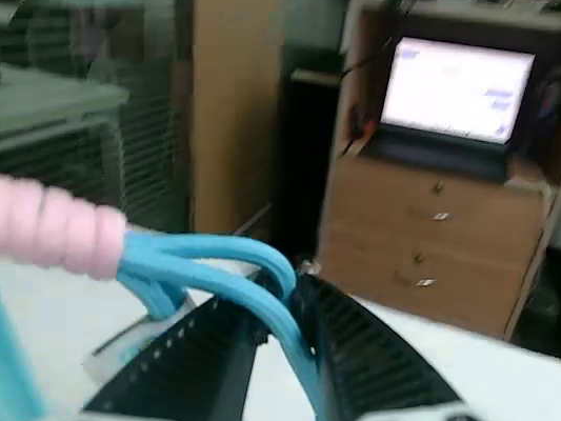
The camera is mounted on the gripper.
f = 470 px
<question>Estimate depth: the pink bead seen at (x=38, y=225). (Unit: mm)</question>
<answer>Around 98 millimeters.</answer>
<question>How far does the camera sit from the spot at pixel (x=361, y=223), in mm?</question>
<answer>That's 1026 millimeters.</answer>
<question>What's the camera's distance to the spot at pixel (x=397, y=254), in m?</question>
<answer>It's roughly 1.018 meters from the lens.</answer>
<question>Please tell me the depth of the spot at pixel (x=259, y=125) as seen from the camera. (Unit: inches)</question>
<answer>I'd estimate 51.3 inches.</answer>
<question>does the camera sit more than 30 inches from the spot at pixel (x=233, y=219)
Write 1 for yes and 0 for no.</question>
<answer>1</answer>
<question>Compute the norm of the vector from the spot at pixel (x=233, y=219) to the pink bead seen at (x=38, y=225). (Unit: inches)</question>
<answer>Around 44.7 inches, point to point.</answer>
